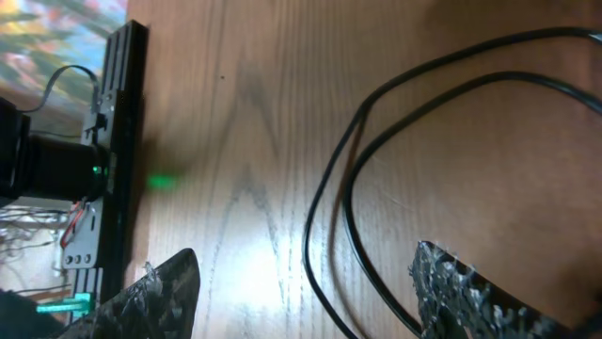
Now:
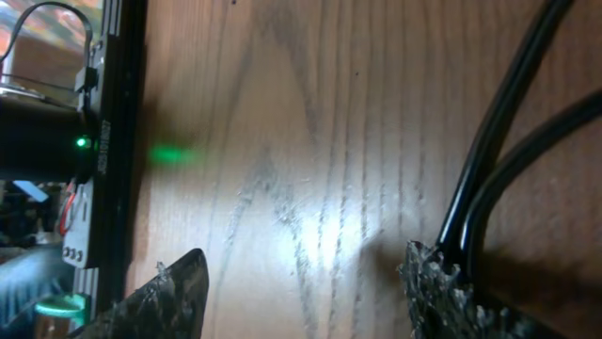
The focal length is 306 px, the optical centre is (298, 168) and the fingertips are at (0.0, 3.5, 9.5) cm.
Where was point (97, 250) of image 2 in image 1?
[103, 252]
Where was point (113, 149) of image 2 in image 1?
[118, 175]
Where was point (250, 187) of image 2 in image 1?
[236, 202]
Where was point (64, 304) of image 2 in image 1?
[66, 303]
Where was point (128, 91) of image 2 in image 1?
[128, 133]
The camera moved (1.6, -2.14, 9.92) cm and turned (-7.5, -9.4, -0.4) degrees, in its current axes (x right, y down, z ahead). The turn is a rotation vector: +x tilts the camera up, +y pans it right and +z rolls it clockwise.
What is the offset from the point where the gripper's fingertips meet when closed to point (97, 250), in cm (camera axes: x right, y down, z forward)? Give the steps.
Match in image 1: (103, 252)
Lens distortion: small
Corrected for the turn = (103, 252) rotated by (7.5, 9.4, 0.4) degrees = (171, 204)
Parallax in x = 171 - 97 = 74 px
Pixels from centre = 171 - 298 = -127 px
Depth = (focal length * move right - pixels from centre * move ahead) / parallax = (306 * 1.6 - (-127) * 9.92) / 74 = (489.6 - (-1259.84)) / 74 = 1749.44 / 74 = 23.6 cm
Right of the camera: about -15.7 cm
Down from the camera: about 6.4 cm
Offset = (right, down, depth) - fingertips = (-15.7, 6.4, 23.6) - (0.0, 3.5, 9.5) = (-15.7, 2.9, 14.1) cm
Between the fingers? no
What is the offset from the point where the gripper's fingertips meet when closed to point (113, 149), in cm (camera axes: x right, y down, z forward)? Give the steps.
Match in image 1: (118, 175)
Lens distortion: small
Corrected for the turn = (118, 175) rotated by (7.5, 9.4, 0.4) degrees = (179, 135)
Parallax in x = 179 - 113 = 66 px
Pixels from centre = 179 - 298 = -119 px
Depth = (focal length * move right - pixels from centre * move ahead) / parallax = (306 * 1.6 - (-119) * 9.92) / 66 = (489.6 - (-1180.48)) / 66 = 1670.08 / 66 = 25.3 cm
Right of the camera = (x - centre x) * depth / focal length = (113 - 298) * 25.3 / 306 = -15.3 cm
Down from the camera = (y - centre y) * depth / focal length = (149 - 168) * 25.3 / 306 = -1.6 cm
Offset = (right, down, depth) - fingertips = (-15.3, -1.6, 25.3) - (0.0, 3.5, 9.5) = (-15.3, -5.1, 15.8) cm
Between the fingers? no
